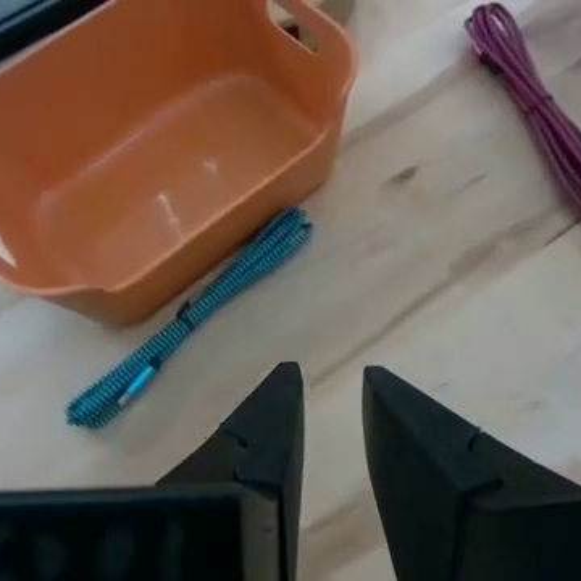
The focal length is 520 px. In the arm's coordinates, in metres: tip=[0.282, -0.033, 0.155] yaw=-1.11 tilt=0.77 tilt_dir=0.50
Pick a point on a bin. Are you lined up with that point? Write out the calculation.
Bin: pixel (139, 162)
Spot straight below the gripper: (321, 466)
Gap right in the image ≈ -0.114 m
Gap up in the image ≈ 0.189 m
Image right, in the arm's axes = (cos(yaw), sin(yaw)) = (cos(-1.11), sin(-1.11)) = (0.445, -0.896)
Image up, in the arm's axes = (-sin(yaw), cos(yaw)) = (0.896, 0.445)
Move = gap right × image right + gap up × image up = -0.114 × (0.445, -0.896) + 0.189 × (0.896, 0.445) = (0.119, 0.186) m
Goal = tip + move = (0.282, -0.033) + (0.119, 0.186) = (0.401, 0.153) m
Length of the move = √(0.119² + 0.186²) = 0.221 m
Lined up (within 0.02 m)? 0.221 ≥ 0.02, so no
